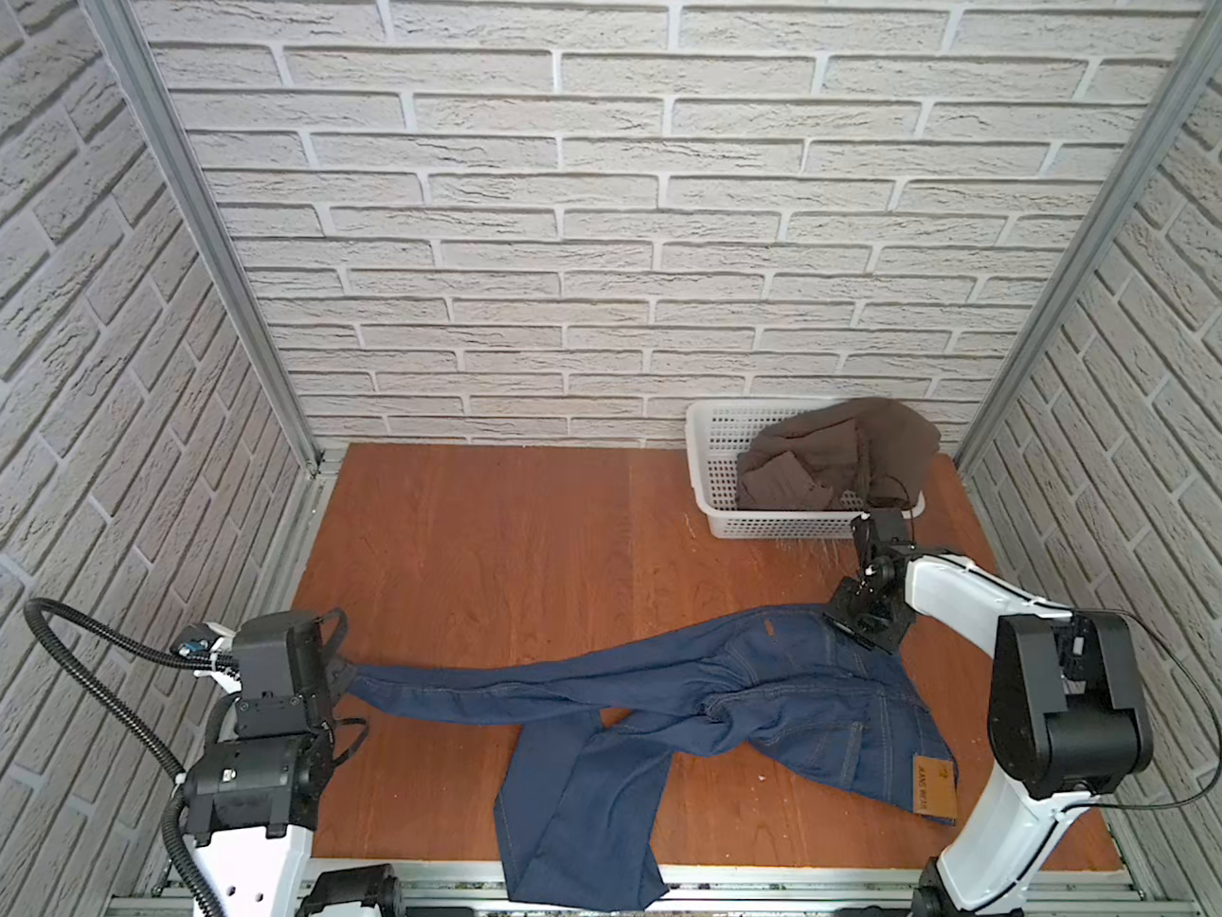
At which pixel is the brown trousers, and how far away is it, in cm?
(853, 453), 113.2 cm
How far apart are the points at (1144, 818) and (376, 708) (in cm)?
95.4
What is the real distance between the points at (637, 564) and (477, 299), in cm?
47.8
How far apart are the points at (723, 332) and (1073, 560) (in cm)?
61.7
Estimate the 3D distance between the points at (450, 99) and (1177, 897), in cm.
129.5
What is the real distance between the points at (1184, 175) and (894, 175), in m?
0.326
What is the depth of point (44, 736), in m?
0.673
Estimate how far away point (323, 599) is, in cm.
105.5
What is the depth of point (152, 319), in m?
0.836
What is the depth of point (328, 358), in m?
1.117
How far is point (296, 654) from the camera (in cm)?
53.5
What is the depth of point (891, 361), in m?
1.143
